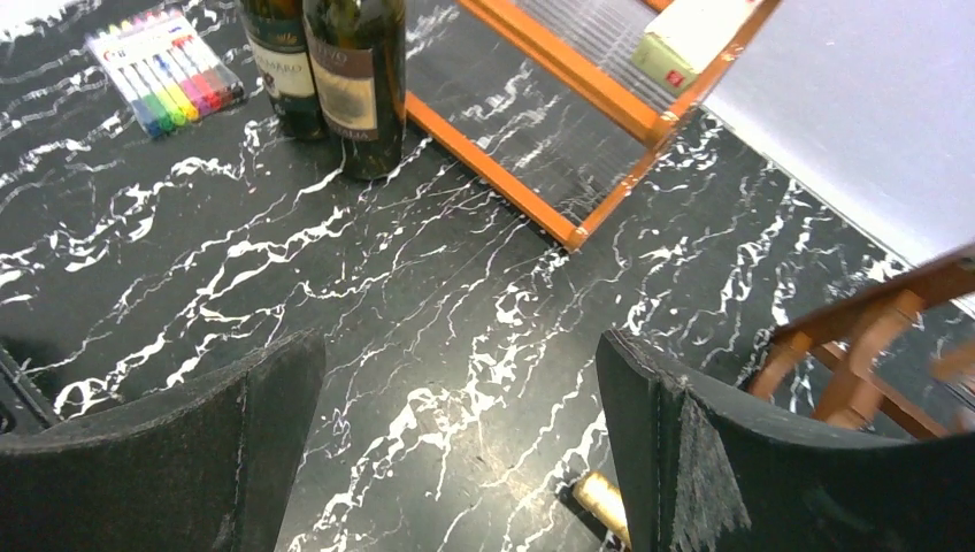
Is the gold-capped dark bottle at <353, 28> to be moved right or left in the image to line up with the gripper, which stays still?
A. left B. right
-> B
Gripper needs to line up with the rack at <651, 125>. Right or left?
A. right B. left
-> A
in the picture, is the gold-capped dark bottle down or up relative to the rack at <651, 125>?
A. up B. down
-> A
Is a 480 mm forward movement of the gripper going to overshoot the gold-capped dark bottle with the fingertips?
A. No B. Yes
-> B
